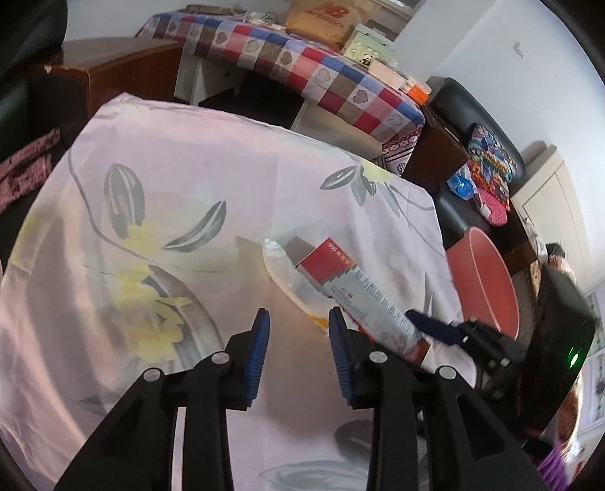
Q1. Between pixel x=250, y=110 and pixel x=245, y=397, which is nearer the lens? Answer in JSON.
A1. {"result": "pixel x=245, y=397"}

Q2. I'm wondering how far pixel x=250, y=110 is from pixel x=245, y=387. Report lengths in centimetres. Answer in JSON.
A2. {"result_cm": 139.4}

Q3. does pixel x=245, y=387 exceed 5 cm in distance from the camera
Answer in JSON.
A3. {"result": true}

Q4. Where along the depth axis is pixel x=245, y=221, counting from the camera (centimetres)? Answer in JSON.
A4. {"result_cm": 19.4}

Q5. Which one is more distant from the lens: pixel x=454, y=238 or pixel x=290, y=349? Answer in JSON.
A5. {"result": "pixel x=454, y=238"}

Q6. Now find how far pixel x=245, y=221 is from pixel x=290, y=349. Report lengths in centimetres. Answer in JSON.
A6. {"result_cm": 11.0}

